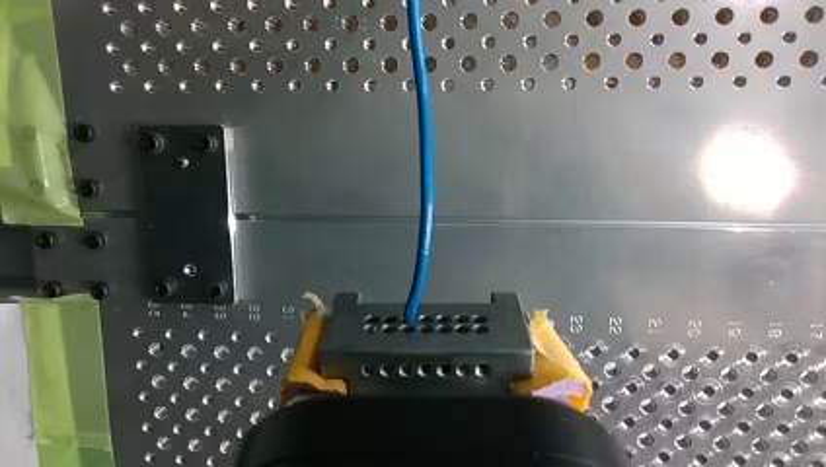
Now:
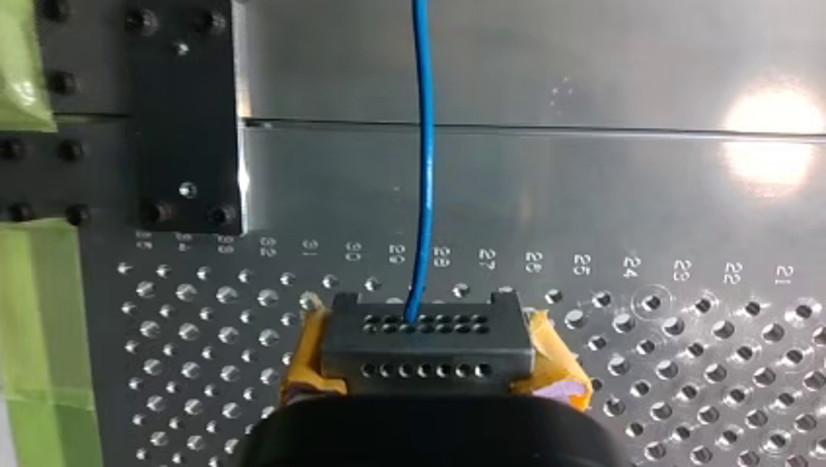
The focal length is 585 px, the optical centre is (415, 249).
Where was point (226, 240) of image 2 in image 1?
[221, 308]
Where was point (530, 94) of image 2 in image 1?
[454, 192]
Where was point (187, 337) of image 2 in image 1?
[190, 387]
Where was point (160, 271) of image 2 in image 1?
[167, 334]
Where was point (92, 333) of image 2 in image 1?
[110, 386]
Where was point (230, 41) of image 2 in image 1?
[223, 158]
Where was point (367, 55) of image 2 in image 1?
[328, 165]
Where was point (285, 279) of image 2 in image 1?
[268, 338]
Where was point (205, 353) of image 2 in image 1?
[204, 400]
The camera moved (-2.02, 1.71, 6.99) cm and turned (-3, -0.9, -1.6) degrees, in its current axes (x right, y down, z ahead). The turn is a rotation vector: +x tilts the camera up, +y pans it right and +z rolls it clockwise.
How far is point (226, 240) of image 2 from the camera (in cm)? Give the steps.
In image 1: (221, 308)
Lens distortion: small
Without the rotation = (221, 308) rotated by (3, 0.9, 1.6) degrees = (231, 272)
Parallax in y = 272 - 240 = 32 px
Pixels from centre = 272 - 249 = 23 px
Depth = (focal length * move down - pixels from centre * move ahead) / parallax = (585 * 1.71 - 23 * 6.99) / 32 = (1000.35 - 160.77) / 32 = 839.58 / 32 = 26.2 cm
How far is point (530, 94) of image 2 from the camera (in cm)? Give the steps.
In image 1: (454, 192)
Lens distortion: small
Without the rotation = (454, 192) rotated by (3, 0.9, 1.6) degrees = (466, 162)
Parallax in y = 162 - 94 = 68 px
Pixels from centre = 162 - 249 = -87 px
Depth = (focal length * move down - pixels from centre * move ahead) / parallax = (585 * 1.71 - (-87) * 6.99) / 68 = (1000.35 - (-608.13)) / 68 = 1608.48 / 68 = 23.7 cm
